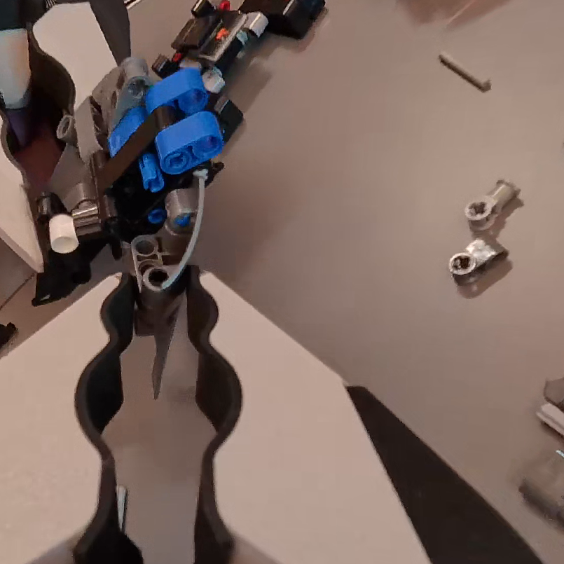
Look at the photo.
What's the camera depth reading for the point at (x=115, y=434), in centimetres? A rough figure will do.
Answer: Depth: 23 centimeters.
Kindly provide the distance between the point at (x=457, y=276) and the point at (x=202, y=40). Answer in centimetres. A rough figure will do.
Answer: roughly 16 centimeters
Depth reading at the point at (x=256, y=127), in centimetres? A rough figure will do.
Answer: I'd say 26 centimeters.
Please determine whether the point at (x=5, y=193) is closer to the camera than the point at (x=457, y=276). Yes or no?
Answer: yes
Note to self: check how much farther the point at (x=202, y=40) is from the camera than the point at (x=85, y=435). Answer in centimetres. A rough figure will do.
Answer: Depth difference is 19 centimeters.
